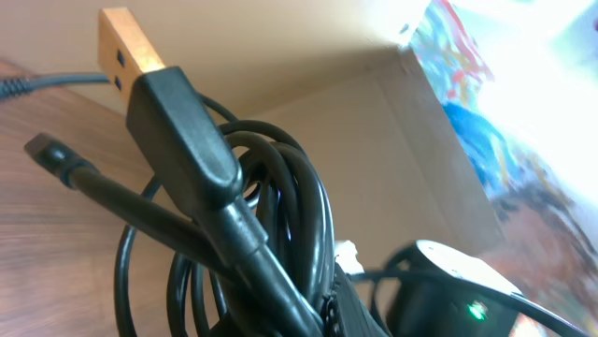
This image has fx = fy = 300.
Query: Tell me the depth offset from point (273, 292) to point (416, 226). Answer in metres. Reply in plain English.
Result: Around 0.801 m deeper.
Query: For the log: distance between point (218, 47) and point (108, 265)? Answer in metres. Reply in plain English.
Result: roughly 0.415 m
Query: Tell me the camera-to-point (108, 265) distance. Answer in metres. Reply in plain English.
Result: That's 0.456 m.
